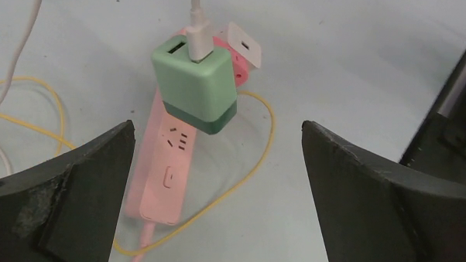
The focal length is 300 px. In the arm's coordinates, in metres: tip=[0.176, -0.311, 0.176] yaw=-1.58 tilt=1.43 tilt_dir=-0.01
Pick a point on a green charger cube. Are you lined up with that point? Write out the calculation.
Green charger cube: pixel (198, 91)
Going straight down, the gripper lands at: (213, 137)
Gap right in the picture ≈ -0.008 m
Gap up in the picture ≈ 0.014 m
Picture right, in the arm's axes = (cos(yaw), sin(yaw)) = (cos(-1.58), sin(-1.58)) = (-0.009, -1.000)
Picture up, in the arm's axes = (-sin(yaw), cos(yaw)) = (1.000, -0.009)
Move = gap right · picture right + gap up · picture up = -0.008 · (-0.009, -1.000) + 0.014 · (1.000, -0.009) = (0.014, 0.008) m
Target = tip + move = (0.176, -0.311) + (0.014, 0.008) = (0.190, -0.303) m
Distance to move = √(0.014² + 0.008²) = 0.016 m
Lined up (within 0.02 m)? 0.016 < 0.02, so yes
